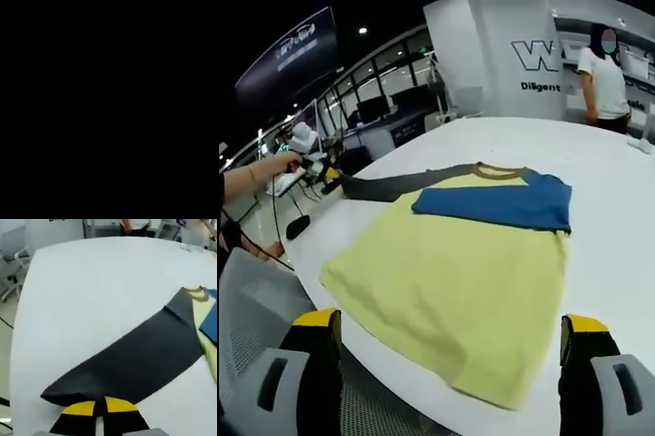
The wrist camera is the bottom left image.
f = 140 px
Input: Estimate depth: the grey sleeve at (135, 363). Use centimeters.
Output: Measured from the camera, the grey sleeve at (135, 363) is 22cm away.
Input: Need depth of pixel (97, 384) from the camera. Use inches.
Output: Pixel (97, 384) lies at roughly 8in from the camera.
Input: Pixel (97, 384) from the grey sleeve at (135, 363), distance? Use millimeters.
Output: Pixel (97, 384) and the grey sleeve at (135, 363) sit about 73mm from each other.
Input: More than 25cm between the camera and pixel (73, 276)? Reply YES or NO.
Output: YES
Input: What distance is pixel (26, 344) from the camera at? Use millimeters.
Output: From the lens, pixel (26, 344) is about 238mm away.
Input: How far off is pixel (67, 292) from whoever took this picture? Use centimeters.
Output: The camera sees pixel (67, 292) at a depth of 35cm.
